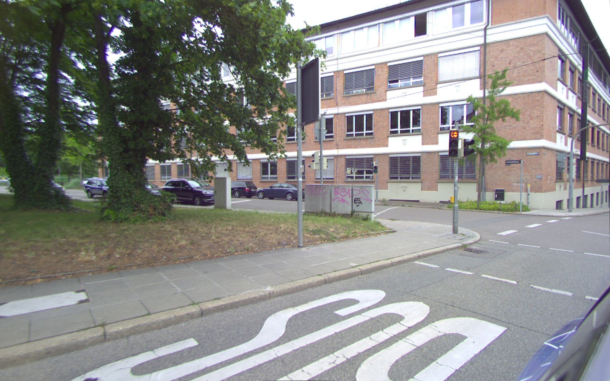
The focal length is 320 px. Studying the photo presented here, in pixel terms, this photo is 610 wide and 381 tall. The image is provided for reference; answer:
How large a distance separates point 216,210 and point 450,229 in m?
8.94

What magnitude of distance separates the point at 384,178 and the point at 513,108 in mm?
10122

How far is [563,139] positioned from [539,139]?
4956mm

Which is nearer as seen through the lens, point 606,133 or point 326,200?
point 326,200

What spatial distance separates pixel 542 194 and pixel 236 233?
2282cm

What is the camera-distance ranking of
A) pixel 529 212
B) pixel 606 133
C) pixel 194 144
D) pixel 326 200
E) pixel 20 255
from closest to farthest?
pixel 20 255 < pixel 326 200 < pixel 194 144 < pixel 529 212 < pixel 606 133

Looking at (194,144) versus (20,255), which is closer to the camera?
(20,255)

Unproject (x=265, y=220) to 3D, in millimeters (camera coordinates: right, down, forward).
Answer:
(-1060, 960, 9387)

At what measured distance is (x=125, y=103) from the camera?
26.1 feet

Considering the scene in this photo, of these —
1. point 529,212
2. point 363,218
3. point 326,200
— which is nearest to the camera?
point 363,218

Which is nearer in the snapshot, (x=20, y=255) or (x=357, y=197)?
(x=20, y=255)

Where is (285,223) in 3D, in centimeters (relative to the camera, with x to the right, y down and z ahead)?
(-45, 101, 904)

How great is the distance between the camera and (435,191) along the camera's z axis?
2469cm

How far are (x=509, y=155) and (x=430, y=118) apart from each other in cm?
619

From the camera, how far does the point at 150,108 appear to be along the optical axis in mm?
7834

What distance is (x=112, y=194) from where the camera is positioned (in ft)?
26.7

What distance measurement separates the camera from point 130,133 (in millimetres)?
7990

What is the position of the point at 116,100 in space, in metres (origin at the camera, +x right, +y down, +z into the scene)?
(-4.48, -2.02, 7.67)

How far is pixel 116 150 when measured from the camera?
8.04 m

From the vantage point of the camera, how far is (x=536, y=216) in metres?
15.8

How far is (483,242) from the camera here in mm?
8743

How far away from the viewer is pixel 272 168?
126ft

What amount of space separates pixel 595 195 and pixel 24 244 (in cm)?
4620
